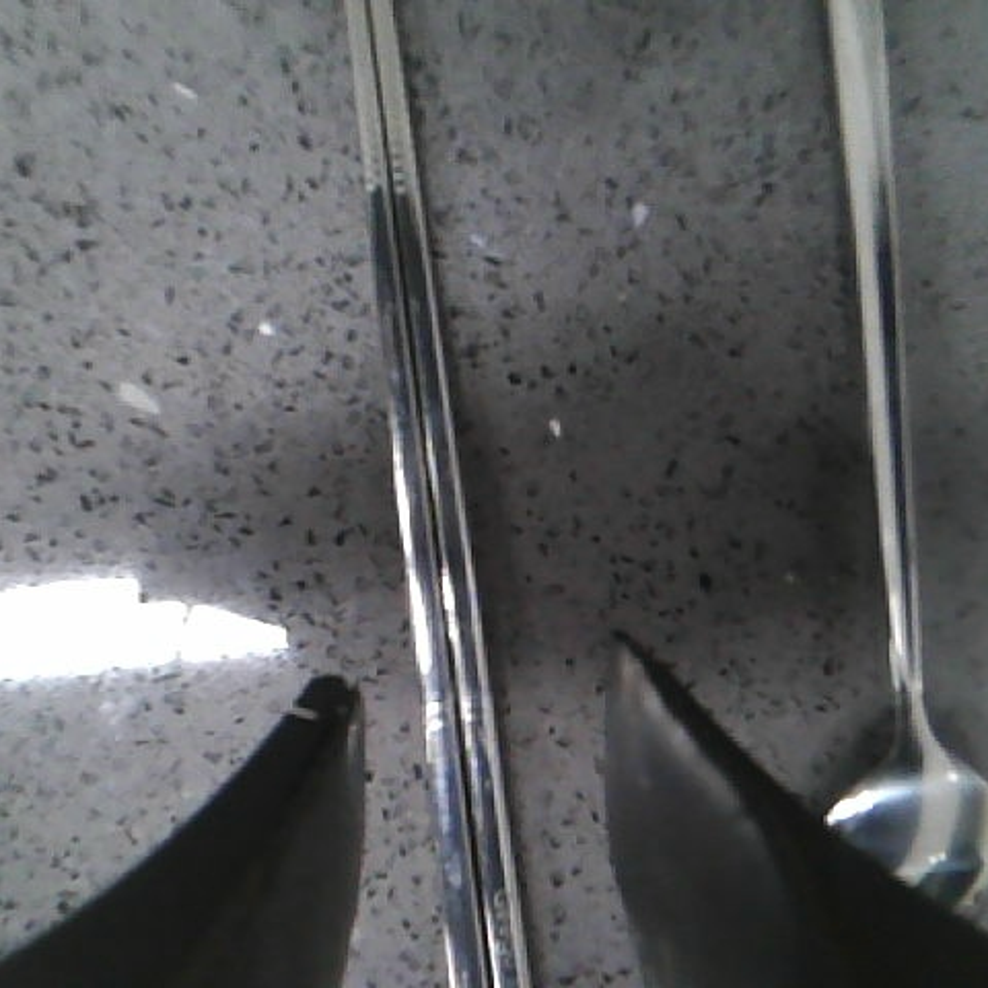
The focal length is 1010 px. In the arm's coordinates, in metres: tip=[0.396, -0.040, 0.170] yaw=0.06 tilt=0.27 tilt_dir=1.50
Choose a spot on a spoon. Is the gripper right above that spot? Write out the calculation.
Spoon: pixel (923, 814)
Spot straight below the gripper: (482, 630)
Error right in the image ≈ 0.077 m
Error up in the image ≈ -0.036 m
Image right, in the arm's axes = (cos(yaw), sin(yaw)) = (cos(0.06), sin(0.06)) = (0.998, 0.060)
Image up, in the arm's axes = (-sin(yaw), cos(yaw)) = (-0.060, 0.998)
Move = error right × image right + error up × image up = 0.077 × (0.998, 0.060) + (-0.036) × (-0.060, 0.998) = (0.079, -0.031) m
Target = tip + move = (0.396, -0.040) + (0.079, -0.031) = (0.475, -0.071) m
Distance to move = √(0.079² + (-0.031)²) = 0.085 m
Lined up (within 0.02 m)? 0.085 ≥ 0.02, so no
